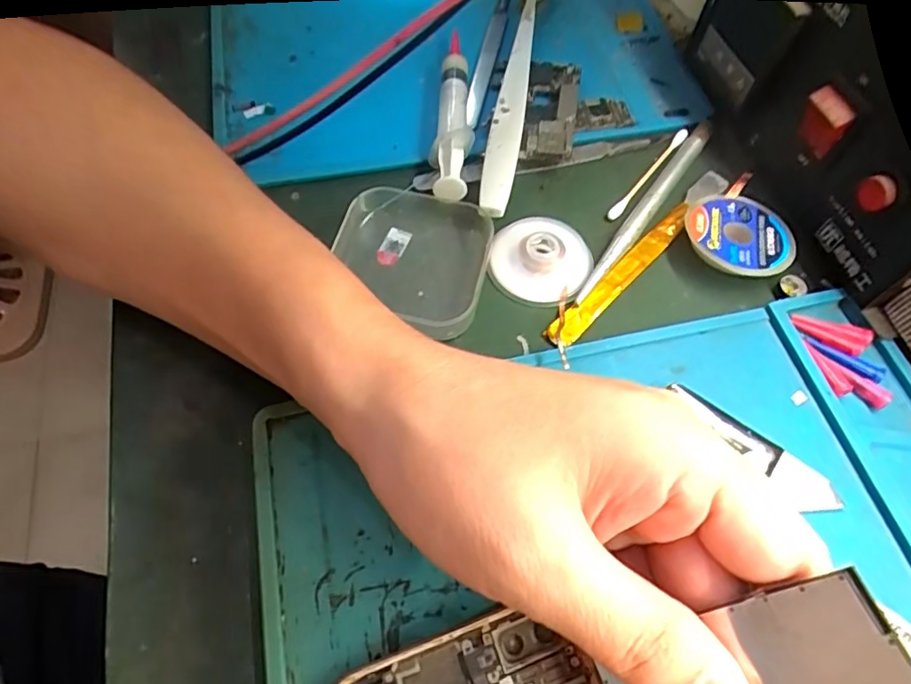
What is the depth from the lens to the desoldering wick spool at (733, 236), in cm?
24.3
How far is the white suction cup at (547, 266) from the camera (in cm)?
23.7
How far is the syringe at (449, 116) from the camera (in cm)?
26.4
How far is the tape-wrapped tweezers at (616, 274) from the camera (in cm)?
24.1
